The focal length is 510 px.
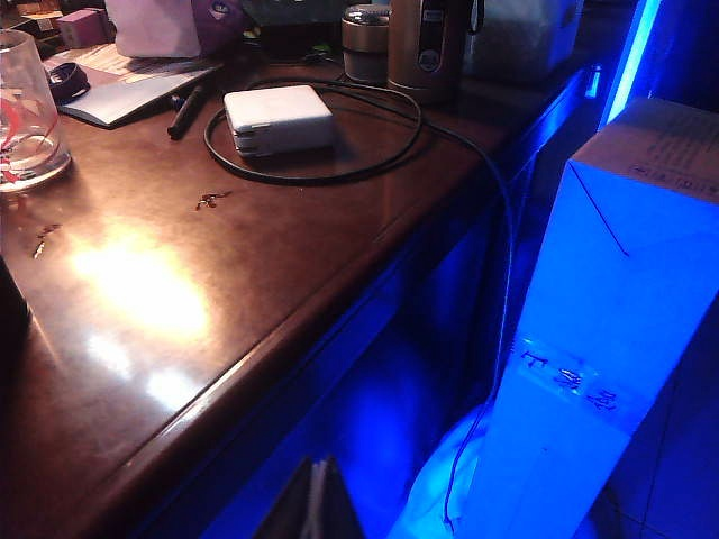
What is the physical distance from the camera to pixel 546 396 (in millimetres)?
444

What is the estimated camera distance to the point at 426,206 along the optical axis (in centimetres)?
35.6

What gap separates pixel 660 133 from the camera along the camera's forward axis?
1.250 ft

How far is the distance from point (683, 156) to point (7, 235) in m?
0.445

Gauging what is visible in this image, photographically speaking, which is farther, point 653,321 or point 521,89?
point 521,89

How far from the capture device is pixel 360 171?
0.384 m

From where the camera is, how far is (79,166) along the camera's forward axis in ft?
1.284

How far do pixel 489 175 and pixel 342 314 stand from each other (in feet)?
0.682

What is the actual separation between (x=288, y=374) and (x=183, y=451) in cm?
6.2

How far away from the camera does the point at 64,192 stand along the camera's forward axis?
0.361 meters

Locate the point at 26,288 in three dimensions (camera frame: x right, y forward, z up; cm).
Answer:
(-18.6, 28.0, -1.1)

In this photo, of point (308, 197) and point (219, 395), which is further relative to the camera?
point (308, 197)

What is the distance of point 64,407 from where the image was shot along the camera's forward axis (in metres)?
0.220

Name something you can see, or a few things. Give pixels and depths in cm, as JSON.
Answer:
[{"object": "table", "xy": [226, 292], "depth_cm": 28.1}]

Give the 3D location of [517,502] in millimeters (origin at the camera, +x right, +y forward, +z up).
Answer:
(156, 529, -242)

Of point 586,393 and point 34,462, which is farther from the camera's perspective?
point 586,393

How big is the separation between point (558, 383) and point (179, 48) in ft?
1.607

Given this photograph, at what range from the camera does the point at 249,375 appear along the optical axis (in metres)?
0.238
